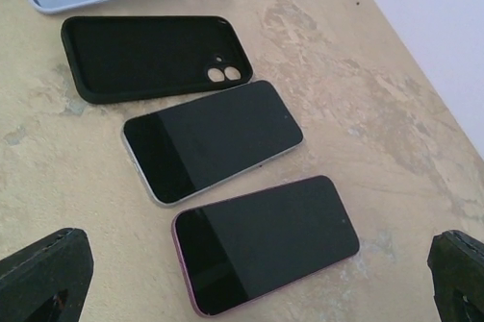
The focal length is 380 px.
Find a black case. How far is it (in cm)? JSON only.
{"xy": [162, 56], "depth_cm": 31.7}
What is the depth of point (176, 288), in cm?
24.0
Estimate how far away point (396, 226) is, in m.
0.35
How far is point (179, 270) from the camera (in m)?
0.25
